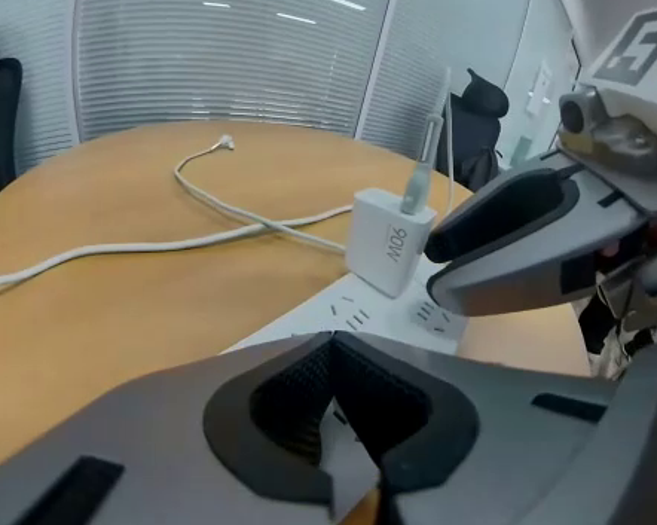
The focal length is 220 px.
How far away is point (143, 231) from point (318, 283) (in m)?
0.175

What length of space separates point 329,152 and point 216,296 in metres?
0.473

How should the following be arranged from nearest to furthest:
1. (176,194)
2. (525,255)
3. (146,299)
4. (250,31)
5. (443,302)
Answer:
(525,255) → (443,302) → (146,299) → (176,194) → (250,31)

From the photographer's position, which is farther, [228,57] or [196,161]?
[228,57]

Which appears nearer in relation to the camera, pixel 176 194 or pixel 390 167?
pixel 176 194

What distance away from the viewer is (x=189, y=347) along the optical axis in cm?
12.2

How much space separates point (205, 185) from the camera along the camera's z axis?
10.59 inches

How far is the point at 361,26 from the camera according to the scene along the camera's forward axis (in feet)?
1.737

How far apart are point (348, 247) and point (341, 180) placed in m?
0.249

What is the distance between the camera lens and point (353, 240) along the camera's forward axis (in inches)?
6.01

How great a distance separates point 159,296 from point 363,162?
0.486 m

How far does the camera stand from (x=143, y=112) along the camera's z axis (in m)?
0.491

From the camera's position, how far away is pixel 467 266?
9.6cm

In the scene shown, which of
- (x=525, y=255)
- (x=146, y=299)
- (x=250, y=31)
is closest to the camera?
(x=525, y=255)

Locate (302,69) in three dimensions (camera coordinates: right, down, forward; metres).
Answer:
(-0.094, -0.657, 0.593)

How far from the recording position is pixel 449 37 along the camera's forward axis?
631 mm

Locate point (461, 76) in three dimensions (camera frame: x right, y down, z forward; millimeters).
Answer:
(695, -928, 800)

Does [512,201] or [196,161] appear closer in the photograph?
[512,201]

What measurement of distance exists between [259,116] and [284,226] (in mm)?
689

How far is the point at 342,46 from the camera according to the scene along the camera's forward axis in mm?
572

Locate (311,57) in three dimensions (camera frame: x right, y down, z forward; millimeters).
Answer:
(-63, -694, 571)

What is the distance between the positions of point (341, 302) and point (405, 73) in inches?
41.02

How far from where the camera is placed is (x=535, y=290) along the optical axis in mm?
74
